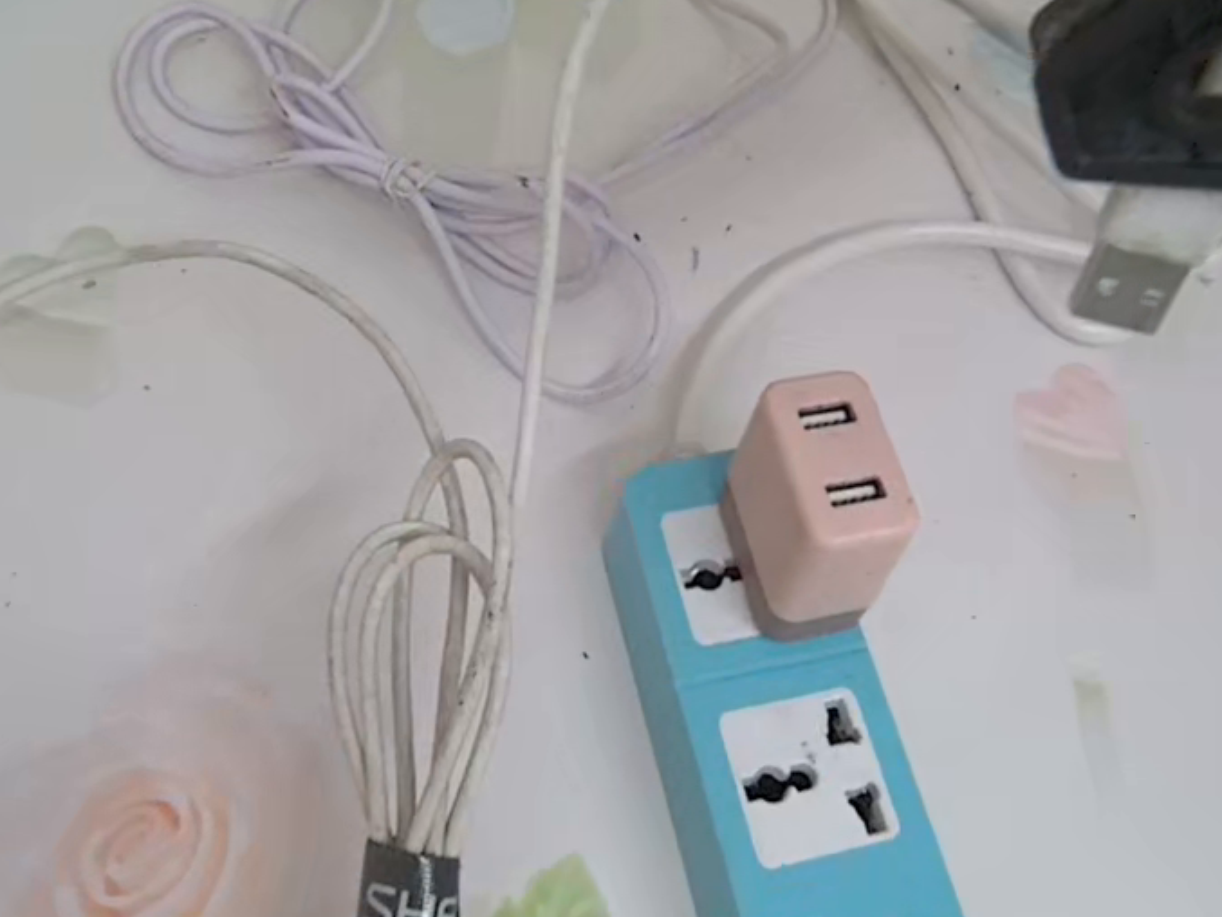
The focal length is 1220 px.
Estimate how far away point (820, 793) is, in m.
0.272
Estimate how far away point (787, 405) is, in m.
0.266
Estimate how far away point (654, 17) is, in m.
0.432
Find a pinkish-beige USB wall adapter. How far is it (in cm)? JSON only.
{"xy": [816, 479], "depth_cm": 25.8}
